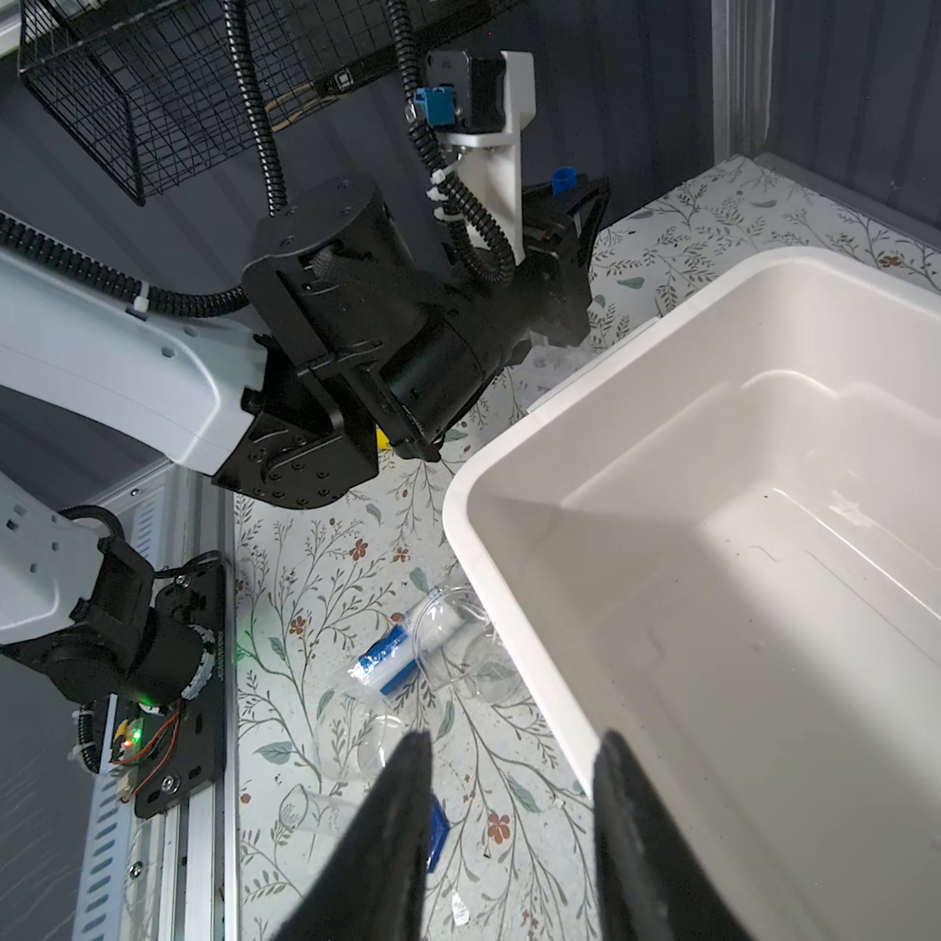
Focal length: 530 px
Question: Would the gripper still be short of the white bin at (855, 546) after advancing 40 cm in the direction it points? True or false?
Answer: False

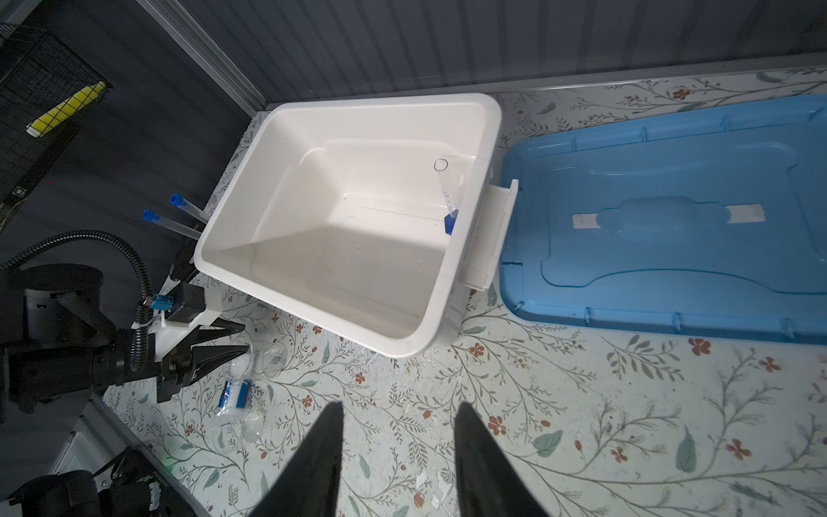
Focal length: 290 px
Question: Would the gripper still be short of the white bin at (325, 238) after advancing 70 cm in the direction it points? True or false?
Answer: False

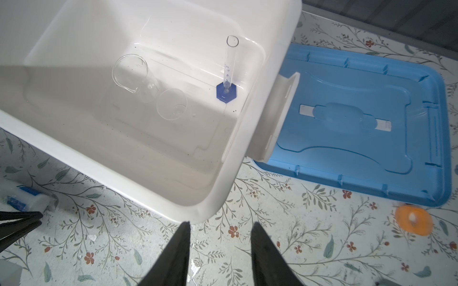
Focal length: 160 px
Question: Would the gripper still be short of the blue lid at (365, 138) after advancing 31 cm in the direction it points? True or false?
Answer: False

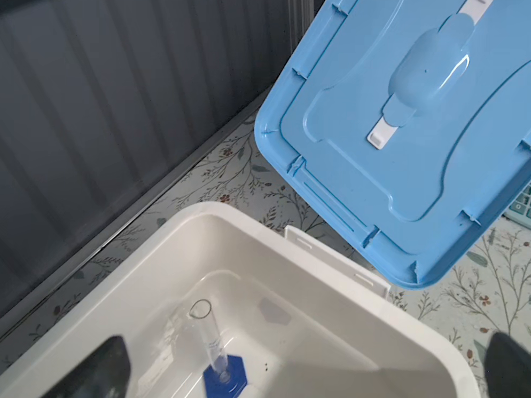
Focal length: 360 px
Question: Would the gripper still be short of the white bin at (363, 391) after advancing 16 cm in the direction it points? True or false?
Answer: False

